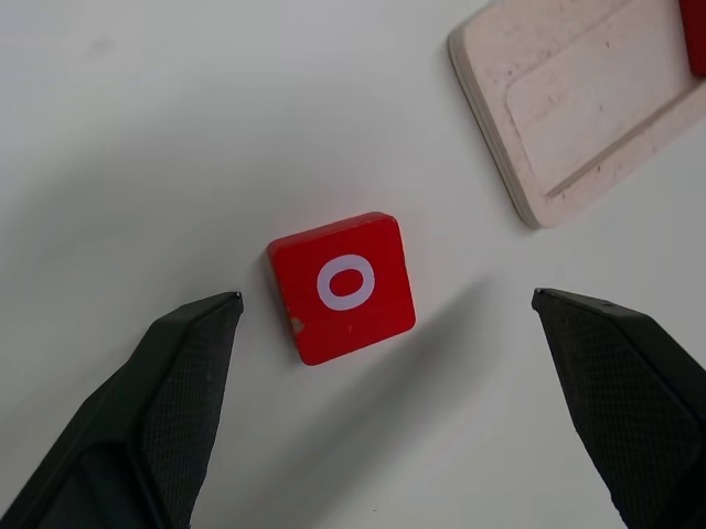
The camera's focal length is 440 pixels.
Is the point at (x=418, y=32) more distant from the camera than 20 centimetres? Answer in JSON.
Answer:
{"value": false}
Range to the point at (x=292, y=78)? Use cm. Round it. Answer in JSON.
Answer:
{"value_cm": 10}
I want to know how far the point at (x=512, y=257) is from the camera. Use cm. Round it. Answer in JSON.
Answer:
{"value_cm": 13}
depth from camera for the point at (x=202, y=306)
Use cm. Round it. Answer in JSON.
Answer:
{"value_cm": 9}
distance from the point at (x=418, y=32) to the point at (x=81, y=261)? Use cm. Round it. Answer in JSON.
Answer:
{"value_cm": 10}
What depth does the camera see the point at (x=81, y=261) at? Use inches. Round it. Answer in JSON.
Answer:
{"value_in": 4}
